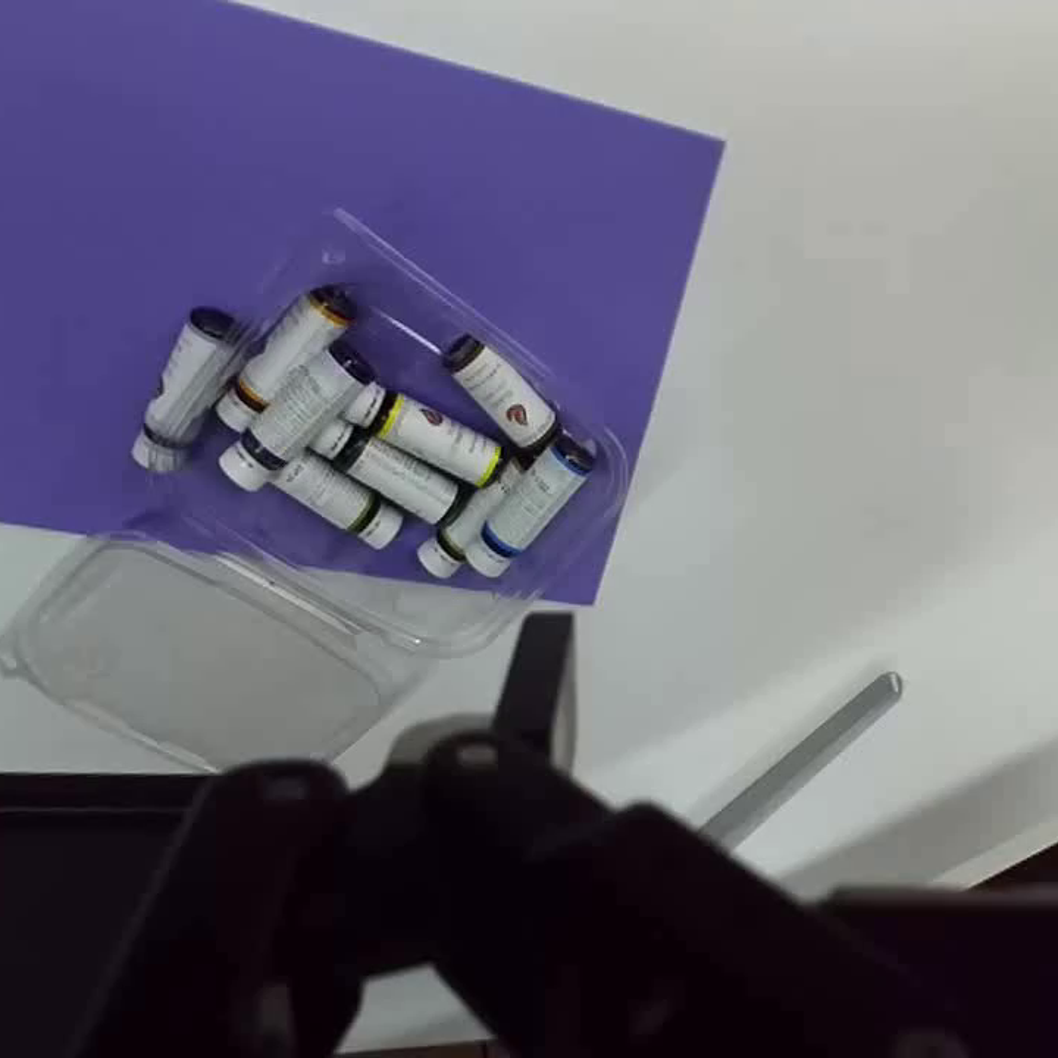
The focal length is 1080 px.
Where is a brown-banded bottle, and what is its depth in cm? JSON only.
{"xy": [501, 393], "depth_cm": 50.5}
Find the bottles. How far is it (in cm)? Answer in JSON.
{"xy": [431, 440], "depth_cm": 51.1}
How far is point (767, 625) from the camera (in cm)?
63.8
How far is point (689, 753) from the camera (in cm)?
68.0
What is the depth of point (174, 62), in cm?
43.5
